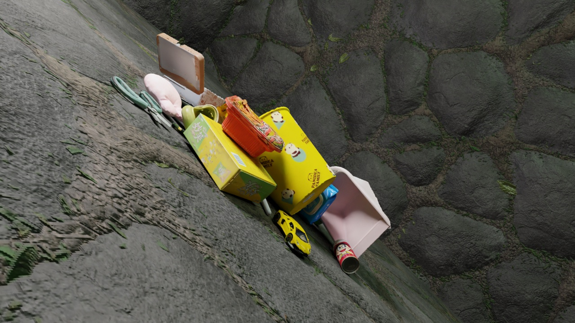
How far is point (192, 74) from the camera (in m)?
1.20
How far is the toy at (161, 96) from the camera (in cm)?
110.2
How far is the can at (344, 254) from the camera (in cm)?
122.1
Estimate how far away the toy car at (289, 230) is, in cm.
99.0
